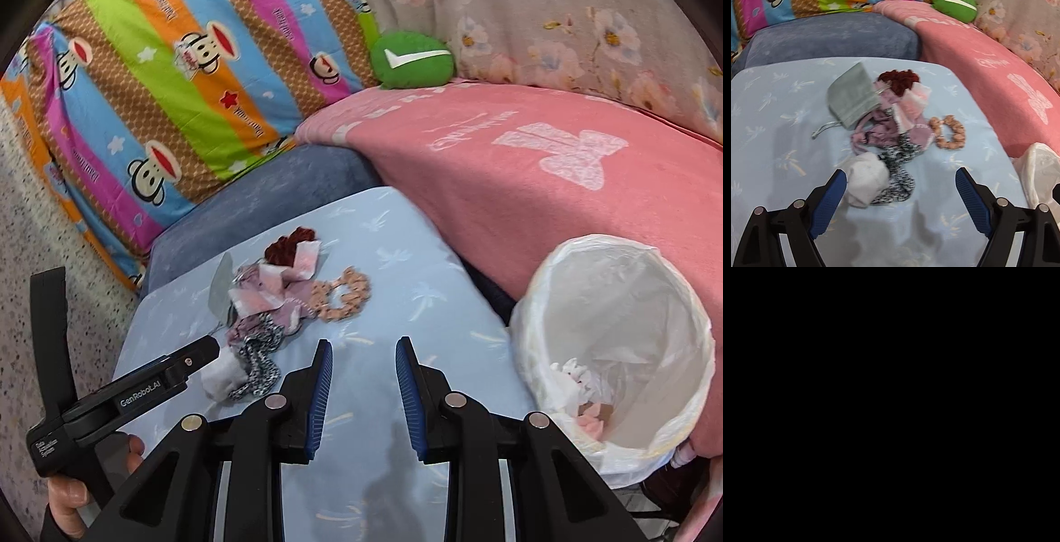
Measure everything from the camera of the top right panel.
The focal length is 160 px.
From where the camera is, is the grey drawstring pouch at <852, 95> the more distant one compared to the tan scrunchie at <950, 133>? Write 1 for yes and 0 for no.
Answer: 0
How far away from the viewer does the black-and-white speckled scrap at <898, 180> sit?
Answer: 19.9 centimetres
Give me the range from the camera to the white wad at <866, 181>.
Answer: 16.0 centimetres
